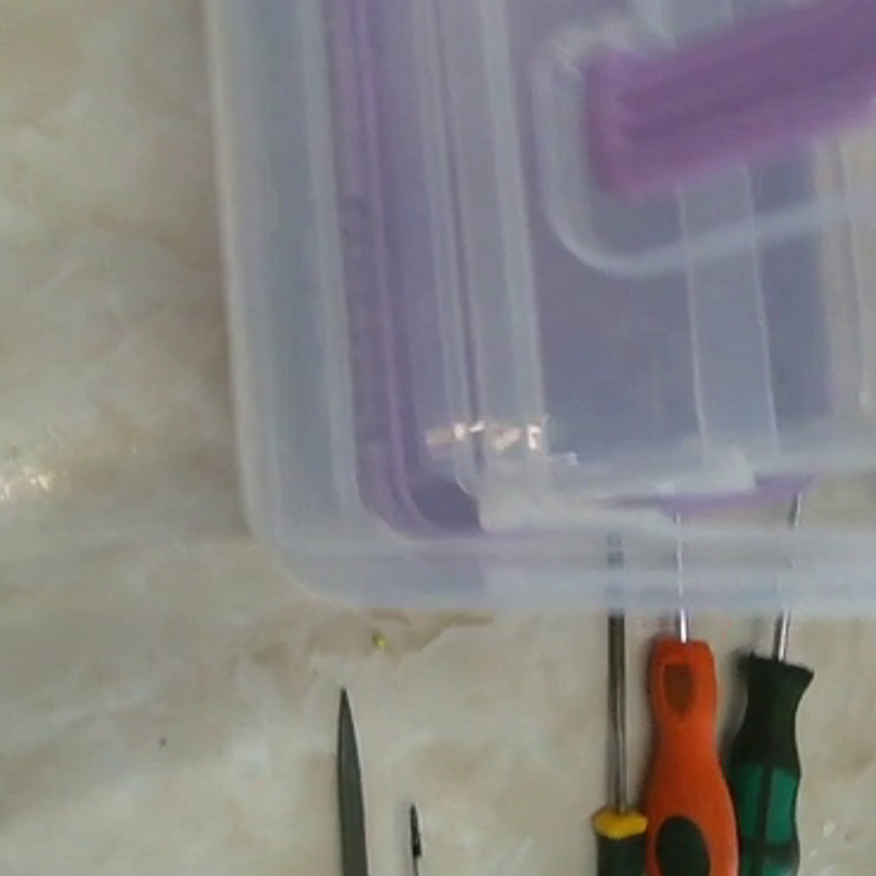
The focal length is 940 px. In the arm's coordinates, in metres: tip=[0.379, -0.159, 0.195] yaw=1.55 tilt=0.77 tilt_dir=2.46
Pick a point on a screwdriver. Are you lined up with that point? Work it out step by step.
Screwdriver: at (616, 827)
Where the gripper would land if lowered vertically: (99, 553)
Offset right in the picture ≈ 0.167 m
Offset up in the picture ≈ -0.096 m
Picture right, in the arm's axes = (cos(yaw), sin(yaw)) = (cos(1.55), sin(1.55)) = (0.021, 1.000)
Picture up, in the arm's axes = (-sin(yaw), cos(yaw)) = (-1.000, 0.021)
Move = offset right × picture right + offset up × picture up = 0.167 × (0.021, 1.000) + (-0.096) × (-1.000, 0.021) = (0.100, 0.165) m
Goal = tip + move = (0.379, -0.159) + (0.100, 0.165) = (0.479, 0.006) m
Length of the move = √(0.100² + 0.165²) = 0.193 m
Lined up (within 0.02 m)? 0.193 ≥ 0.02, so no
